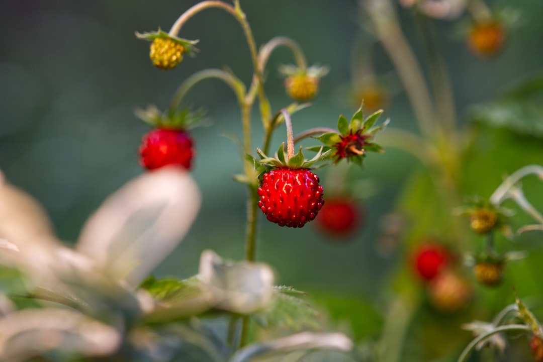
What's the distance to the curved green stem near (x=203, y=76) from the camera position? 171 mm.
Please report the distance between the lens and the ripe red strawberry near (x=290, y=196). 153 mm.
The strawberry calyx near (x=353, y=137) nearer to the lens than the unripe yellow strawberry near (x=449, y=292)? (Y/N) Y.
